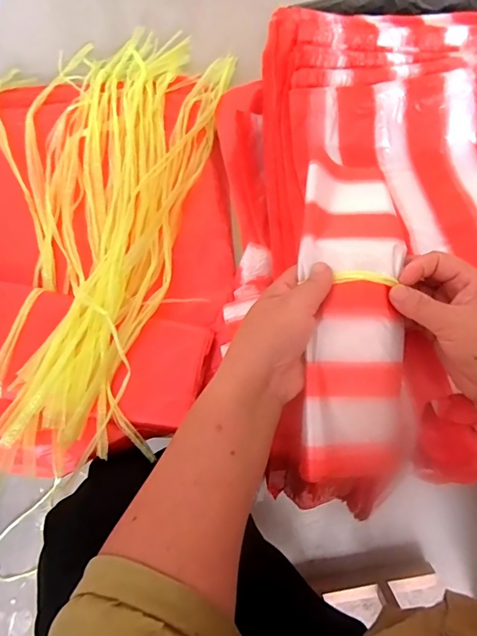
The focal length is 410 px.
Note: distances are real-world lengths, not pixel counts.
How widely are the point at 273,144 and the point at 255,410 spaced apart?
0.298 meters

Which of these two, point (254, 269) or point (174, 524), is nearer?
point (174, 524)

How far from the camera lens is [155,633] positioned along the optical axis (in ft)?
0.747

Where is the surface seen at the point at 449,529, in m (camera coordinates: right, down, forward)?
(0.404, 0.404, 0.778)

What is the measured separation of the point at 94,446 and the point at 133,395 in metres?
0.061

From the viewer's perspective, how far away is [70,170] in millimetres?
480

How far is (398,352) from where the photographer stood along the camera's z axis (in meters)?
0.342

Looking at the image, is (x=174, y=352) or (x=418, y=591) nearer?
(x=174, y=352)

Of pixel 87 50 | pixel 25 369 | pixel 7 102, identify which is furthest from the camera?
pixel 87 50

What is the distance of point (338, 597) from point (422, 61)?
0.845 meters

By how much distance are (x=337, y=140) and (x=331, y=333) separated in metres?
0.214

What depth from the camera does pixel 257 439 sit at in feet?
0.962

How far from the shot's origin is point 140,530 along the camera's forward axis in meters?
0.261

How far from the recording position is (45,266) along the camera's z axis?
45.4 cm

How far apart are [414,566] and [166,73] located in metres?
0.904

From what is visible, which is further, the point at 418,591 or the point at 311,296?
the point at 418,591

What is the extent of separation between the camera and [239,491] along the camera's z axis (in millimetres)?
279

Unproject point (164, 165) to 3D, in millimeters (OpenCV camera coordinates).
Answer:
(-89, -181, 484)

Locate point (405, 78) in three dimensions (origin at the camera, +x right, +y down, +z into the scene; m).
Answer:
(0.174, -0.249, 0.423)

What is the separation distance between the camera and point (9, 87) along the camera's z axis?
20.67 inches

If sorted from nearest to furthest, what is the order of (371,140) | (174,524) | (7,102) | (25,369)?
(174,524)
(25,369)
(371,140)
(7,102)

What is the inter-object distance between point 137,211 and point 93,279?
9.7 cm

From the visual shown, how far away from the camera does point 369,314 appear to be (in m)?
0.335
